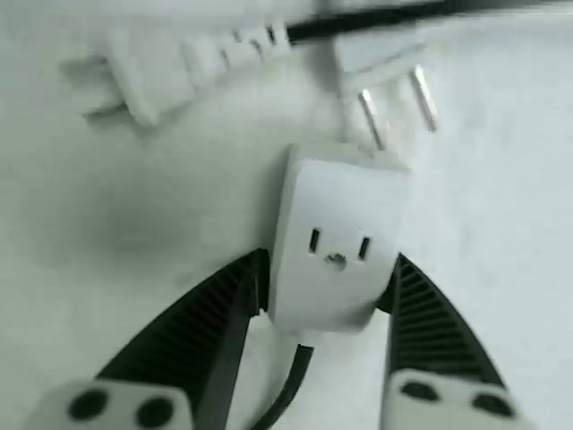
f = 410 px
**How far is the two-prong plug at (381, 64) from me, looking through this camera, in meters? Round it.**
0.10m

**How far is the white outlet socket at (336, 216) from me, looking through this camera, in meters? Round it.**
0.10m

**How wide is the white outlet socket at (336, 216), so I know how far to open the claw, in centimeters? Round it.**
3cm

